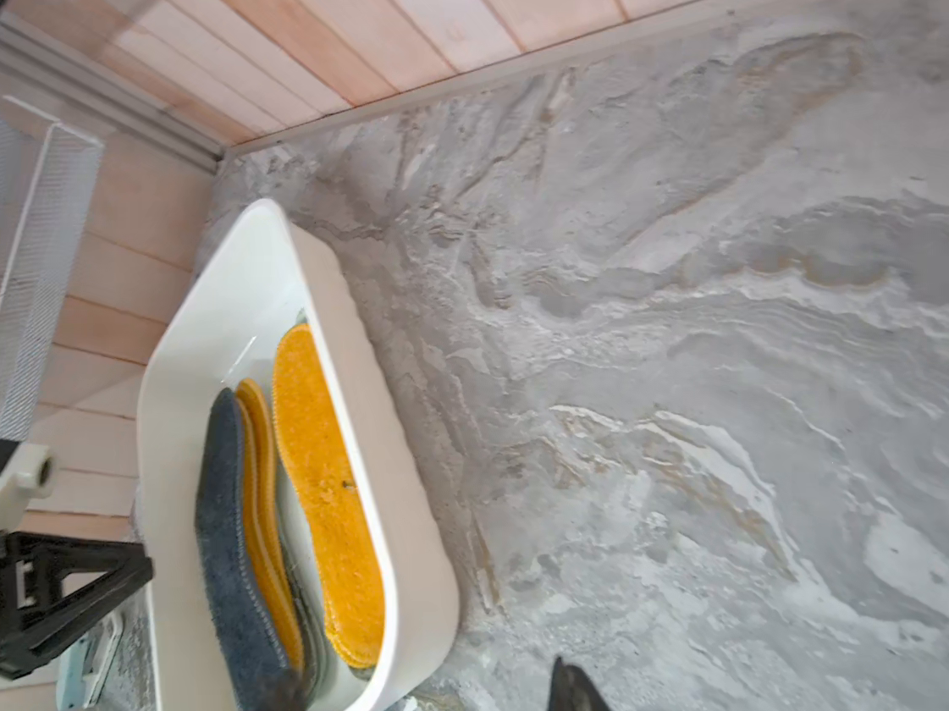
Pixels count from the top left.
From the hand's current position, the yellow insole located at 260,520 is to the left.
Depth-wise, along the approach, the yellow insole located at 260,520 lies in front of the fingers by 278 millimetres.
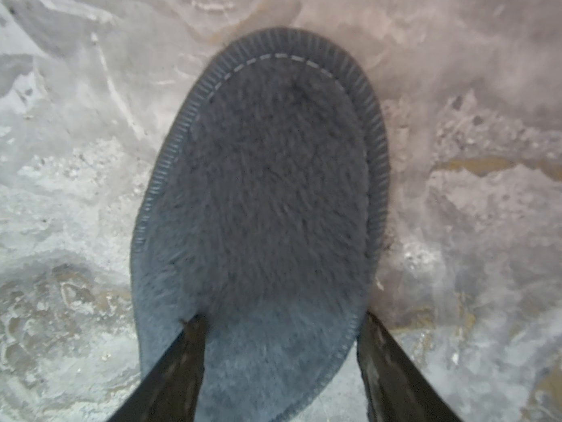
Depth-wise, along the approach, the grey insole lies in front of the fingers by 5 millimetres.
